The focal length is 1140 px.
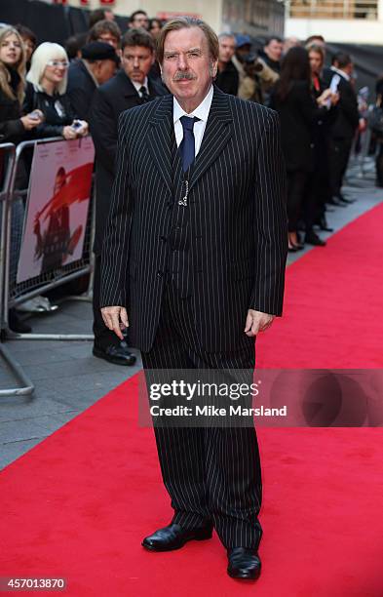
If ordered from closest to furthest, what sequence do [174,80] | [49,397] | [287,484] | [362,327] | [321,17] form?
[174,80], [287,484], [49,397], [362,327], [321,17]

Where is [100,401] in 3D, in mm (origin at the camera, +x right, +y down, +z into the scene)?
(-486, 551, 6098)

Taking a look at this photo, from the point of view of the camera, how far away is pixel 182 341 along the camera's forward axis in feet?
13.1

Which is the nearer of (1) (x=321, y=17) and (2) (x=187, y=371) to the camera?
(2) (x=187, y=371)

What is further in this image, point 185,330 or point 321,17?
point 321,17

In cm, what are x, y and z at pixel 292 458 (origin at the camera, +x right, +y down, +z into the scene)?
(47, 74, 526)

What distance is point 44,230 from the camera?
7.42m

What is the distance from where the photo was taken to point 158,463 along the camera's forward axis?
5.11 meters

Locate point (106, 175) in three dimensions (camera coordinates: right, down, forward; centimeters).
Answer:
(-50, -73, 671)

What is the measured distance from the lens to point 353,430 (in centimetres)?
574

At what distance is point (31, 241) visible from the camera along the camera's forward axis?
7258 mm

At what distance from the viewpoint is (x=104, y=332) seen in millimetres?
6926

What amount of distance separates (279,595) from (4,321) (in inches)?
140

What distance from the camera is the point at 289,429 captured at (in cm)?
572

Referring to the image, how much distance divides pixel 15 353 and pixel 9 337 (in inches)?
11.5

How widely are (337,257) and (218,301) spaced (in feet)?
24.2

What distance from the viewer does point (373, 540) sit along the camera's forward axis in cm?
432

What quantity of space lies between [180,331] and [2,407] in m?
2.29

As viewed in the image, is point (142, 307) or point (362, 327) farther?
point (362, 327)

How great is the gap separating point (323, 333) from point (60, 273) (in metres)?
1.89

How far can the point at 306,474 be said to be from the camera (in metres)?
5.06

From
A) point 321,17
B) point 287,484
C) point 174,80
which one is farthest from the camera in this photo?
point 321,17

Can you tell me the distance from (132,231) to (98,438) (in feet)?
5.68
